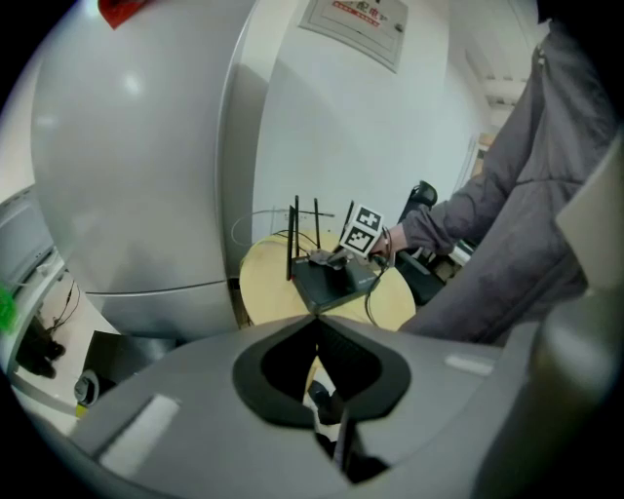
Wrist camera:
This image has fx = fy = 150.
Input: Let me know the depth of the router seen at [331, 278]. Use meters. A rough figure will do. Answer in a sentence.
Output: From where the picture was taken, the router seen at [331, 278] is about 0.39 meters away.
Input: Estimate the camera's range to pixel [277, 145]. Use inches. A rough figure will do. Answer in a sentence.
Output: Relative to the camera, pixel [277, 145] sits at a depth of 19 inches.
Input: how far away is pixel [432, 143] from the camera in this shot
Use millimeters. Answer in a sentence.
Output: The camera sees pixel [432, 143] at a depth of 634 millimeters.
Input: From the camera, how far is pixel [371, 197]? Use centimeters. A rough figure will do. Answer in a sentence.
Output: Seen from the camera, pixel [371, 197] lies at a depth of 73 centimeters.
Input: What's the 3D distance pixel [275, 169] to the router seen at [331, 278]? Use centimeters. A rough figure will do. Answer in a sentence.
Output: The router seen at [331, 278] lies at a distance from pixel [275, 169] of about 46 centimeters.
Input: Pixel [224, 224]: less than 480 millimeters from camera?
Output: no
